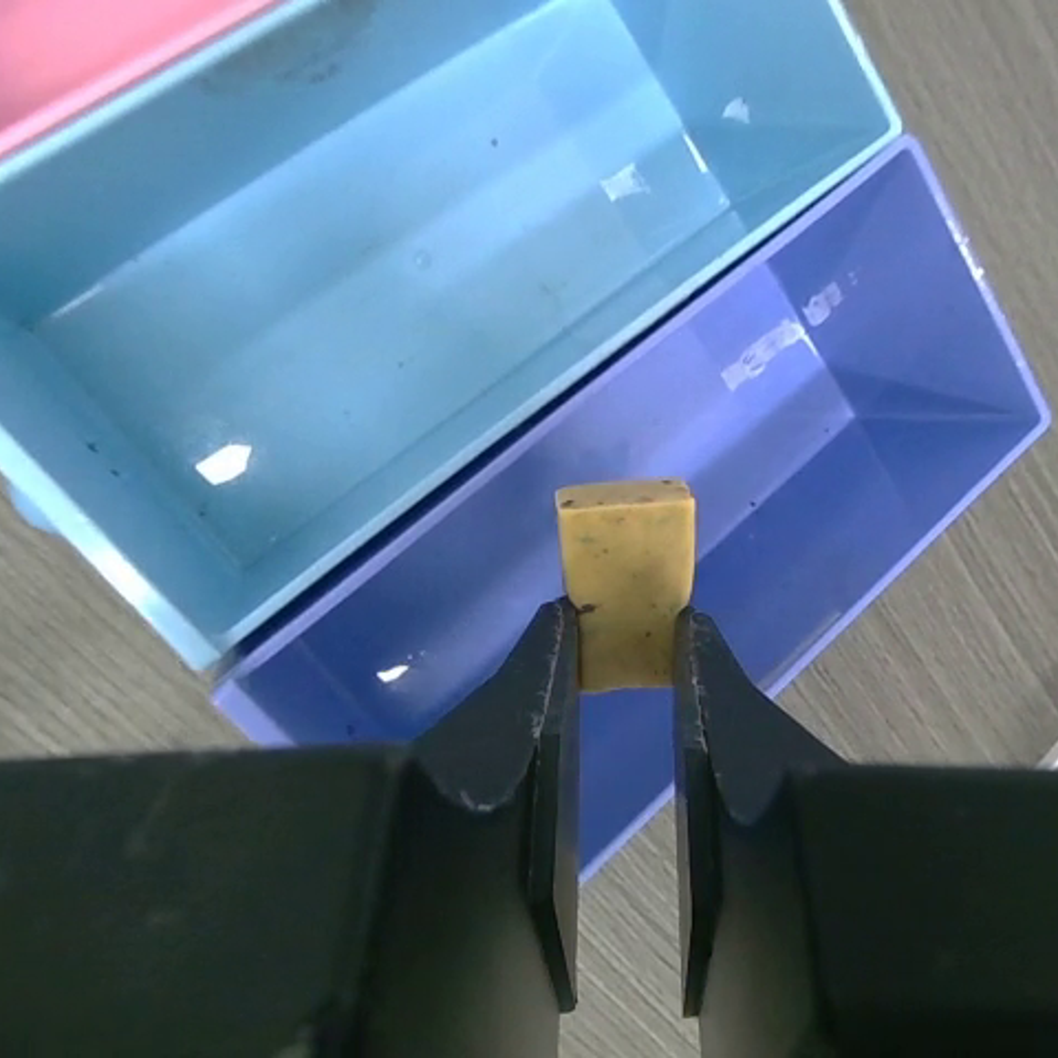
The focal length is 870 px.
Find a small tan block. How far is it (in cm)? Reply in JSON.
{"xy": [627, 554], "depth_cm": 13.4}
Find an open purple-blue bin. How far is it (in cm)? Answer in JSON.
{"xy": [867, 422], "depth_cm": 25.0}
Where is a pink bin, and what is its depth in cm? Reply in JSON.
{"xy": [51, 67], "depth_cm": 17.8}
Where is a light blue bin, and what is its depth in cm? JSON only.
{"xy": [428, 289], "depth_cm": 20.9}
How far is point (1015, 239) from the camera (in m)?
0.281
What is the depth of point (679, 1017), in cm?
25.5
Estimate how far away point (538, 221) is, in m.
0.218
